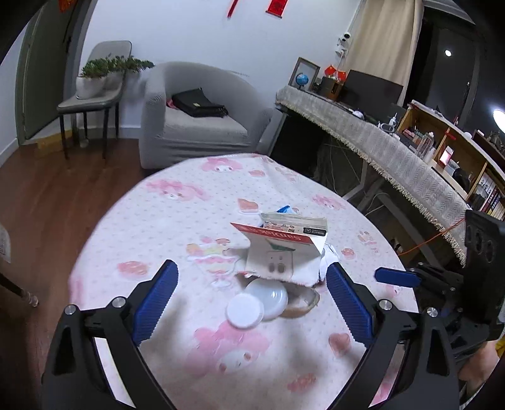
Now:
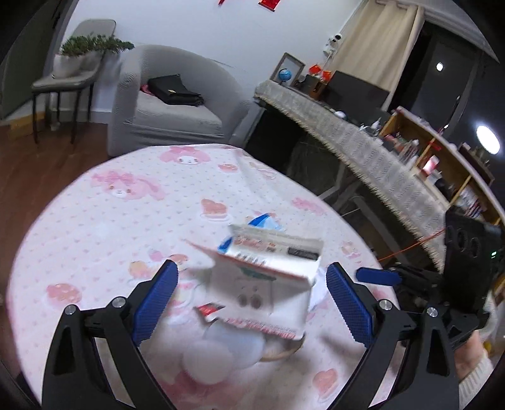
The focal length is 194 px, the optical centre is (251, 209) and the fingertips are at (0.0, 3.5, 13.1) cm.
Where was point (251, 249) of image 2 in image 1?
[276, 229]
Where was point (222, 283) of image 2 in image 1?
[257, 256]
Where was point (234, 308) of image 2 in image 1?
[265, 273]
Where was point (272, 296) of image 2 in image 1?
[293, 263]
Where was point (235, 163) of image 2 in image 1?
[262, 169]
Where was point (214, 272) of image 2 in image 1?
[250, 249]
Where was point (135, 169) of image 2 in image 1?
[181, 178]
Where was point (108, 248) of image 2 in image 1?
[168, 235]
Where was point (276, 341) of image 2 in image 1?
[296, 299]
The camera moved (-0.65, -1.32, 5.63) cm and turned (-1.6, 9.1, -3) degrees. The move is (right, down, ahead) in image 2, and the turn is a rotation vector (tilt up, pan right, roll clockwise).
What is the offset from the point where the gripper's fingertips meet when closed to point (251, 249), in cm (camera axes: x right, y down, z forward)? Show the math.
In image 1: (276, 229)
Lens distortion: small
Without the rotation = (276, 229) rotated by (1.6, -9.1, 3) degrees = (244, 224)
Parallax in y = 224 - 249 = -25 px
Pixels from centre = 224 - 209 = 15 px
Depth = (focal length · move down - pixels from centre · move ahead) / parallax = (194 · (-1.32) - 15 · 5.63) / (-25) = (-256.08 - 84.45) / (-25) = -340.53 / (-25) = 13.6 cm
Right of the camera = (x - centre x) · depth / focal length = (251 - 251) · 13.6 / 194 = 0.0 cm
Down from the camera = (y - centre y) · depth / focal length = (249 - 209) · 13.6 / 194 = 2.8 cm
From the fingertips = (right, down, depth) - fingertips = (0.0, 2.8, 13.6) - (0.0, 3.5, 13.1) = (0.0, -0.7, 0.5) cm
Between the fingers? maybe
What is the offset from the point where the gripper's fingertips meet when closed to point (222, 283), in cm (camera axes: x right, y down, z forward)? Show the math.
In image 1: (257, 256)
Lens distortion: too large to triangulate
Estimated depth ≈ 13.4 cm
Right of the camera ≈ -2.1 cm
Down from the camera ≈ 5.4 cm
From the fingertips = (right, down, depth) - fingertips = (-2.1, 5.4, 13.4) - (0.0, 3.5, 13.1) = (-2.1, 1.9, 0.3) cm
Between the fingers? no
